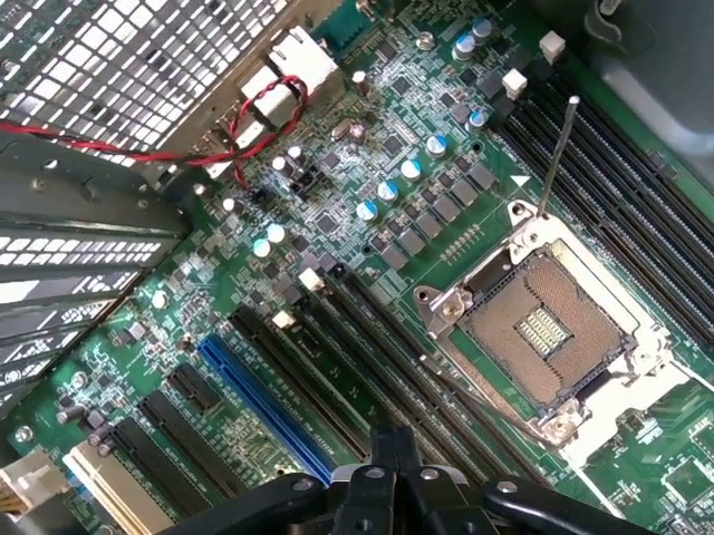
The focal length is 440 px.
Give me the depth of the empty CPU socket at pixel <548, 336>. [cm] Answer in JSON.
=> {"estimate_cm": 19.6}
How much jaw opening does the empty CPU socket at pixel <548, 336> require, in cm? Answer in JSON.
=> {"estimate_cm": 5.9}
